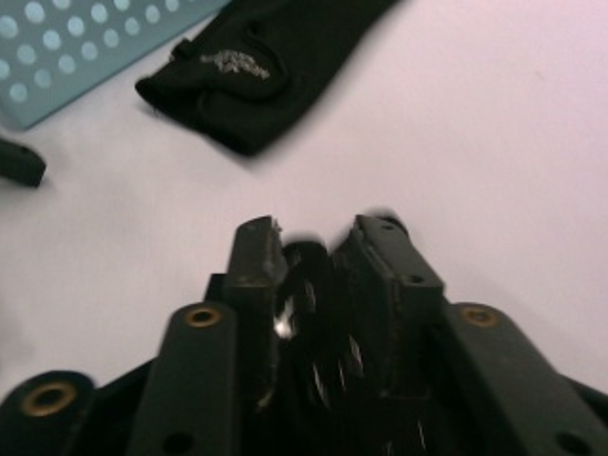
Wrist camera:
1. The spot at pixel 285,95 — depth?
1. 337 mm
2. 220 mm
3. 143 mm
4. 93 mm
2.
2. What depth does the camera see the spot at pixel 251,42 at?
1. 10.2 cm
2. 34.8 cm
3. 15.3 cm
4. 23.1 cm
4.
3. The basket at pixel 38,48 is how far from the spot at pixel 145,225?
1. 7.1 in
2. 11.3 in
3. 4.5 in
3.
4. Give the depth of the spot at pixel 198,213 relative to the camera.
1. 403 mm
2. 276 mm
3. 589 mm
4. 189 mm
4.
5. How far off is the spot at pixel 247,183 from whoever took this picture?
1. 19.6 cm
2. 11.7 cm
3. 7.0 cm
1.
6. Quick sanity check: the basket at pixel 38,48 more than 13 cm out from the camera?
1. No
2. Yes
2.
